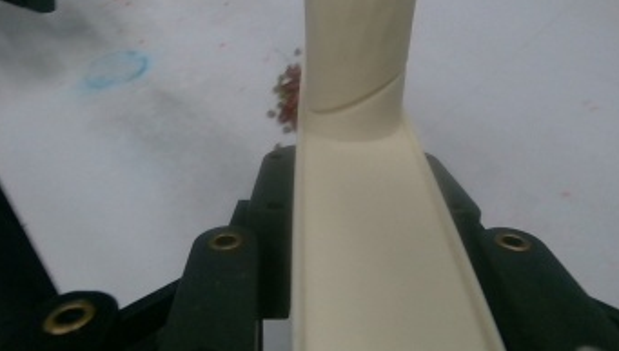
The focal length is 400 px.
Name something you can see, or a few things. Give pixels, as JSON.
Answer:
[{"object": "handle", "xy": [358, 33]}]

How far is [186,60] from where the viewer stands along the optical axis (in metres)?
0.313

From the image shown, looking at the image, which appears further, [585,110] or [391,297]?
[585,110]

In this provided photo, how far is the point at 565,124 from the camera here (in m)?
0.249

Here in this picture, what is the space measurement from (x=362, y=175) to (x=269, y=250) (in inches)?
1.06

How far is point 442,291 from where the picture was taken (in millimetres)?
67

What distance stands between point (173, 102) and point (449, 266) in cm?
25.7

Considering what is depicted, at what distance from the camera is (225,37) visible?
1.079 feet

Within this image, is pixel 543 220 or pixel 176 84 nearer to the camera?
pixel 543 220

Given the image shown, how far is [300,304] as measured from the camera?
68mm

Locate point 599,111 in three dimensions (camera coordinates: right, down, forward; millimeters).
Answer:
(191, -42, 254)

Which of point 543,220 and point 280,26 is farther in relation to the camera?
point 280,26

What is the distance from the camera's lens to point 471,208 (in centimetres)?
8.3

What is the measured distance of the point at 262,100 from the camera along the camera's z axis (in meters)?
0.280

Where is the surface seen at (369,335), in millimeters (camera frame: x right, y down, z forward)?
(10, 25, 63)

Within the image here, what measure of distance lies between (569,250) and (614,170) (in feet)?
0.219

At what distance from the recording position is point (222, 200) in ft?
0.762

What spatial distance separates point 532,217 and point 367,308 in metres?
0.184
